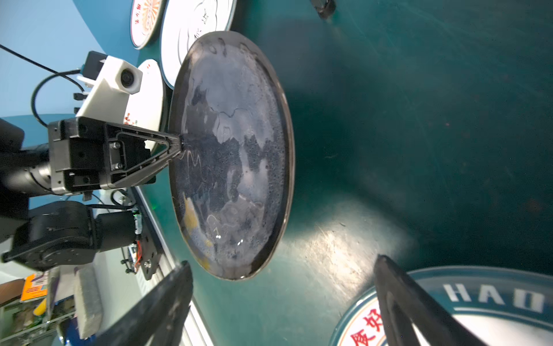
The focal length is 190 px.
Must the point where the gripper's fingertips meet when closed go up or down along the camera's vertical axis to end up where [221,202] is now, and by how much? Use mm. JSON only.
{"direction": "up", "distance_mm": 20}

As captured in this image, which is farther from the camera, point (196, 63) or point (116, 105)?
point (116, 105)

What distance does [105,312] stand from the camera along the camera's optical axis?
1.627ft

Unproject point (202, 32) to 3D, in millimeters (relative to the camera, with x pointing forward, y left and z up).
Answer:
(292, 112, 182)

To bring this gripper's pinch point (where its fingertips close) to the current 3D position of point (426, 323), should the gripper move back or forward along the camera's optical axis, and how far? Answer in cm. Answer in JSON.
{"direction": "back", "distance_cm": 3.0}

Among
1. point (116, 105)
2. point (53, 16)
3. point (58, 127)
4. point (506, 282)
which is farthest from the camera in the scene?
point (53, 16)

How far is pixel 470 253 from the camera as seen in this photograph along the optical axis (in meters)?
0.11

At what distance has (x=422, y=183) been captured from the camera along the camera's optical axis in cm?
12.6

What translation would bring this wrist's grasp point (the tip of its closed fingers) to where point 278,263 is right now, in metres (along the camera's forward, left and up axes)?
(0.095, -0.001, -0.042)

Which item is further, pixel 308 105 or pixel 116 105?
pixel 116 105

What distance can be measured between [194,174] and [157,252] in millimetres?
237

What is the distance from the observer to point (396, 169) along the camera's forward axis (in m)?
0.14

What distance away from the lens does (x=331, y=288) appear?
0.16 m

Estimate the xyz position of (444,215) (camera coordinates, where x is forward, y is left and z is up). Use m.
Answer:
(0.119, -0.103, -0.031)

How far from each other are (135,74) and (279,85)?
20.3cm

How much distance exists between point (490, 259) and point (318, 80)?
15.9 cm

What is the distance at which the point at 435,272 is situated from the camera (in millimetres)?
105

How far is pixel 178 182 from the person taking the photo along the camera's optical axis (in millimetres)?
205

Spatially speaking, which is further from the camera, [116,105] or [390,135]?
[116,105]

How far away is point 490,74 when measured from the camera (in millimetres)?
110

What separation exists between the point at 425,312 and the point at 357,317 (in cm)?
7.6

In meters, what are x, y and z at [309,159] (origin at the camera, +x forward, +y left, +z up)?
(0.177, -0.030, 0.002)

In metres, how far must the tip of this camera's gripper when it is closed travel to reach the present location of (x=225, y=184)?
0.08

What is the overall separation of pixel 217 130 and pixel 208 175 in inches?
1.52

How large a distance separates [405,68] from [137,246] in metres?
0.49

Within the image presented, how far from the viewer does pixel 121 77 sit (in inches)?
8.22

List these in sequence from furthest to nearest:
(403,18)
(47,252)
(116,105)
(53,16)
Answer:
(53,16) > (47,252) > (116,105) > (403,18)
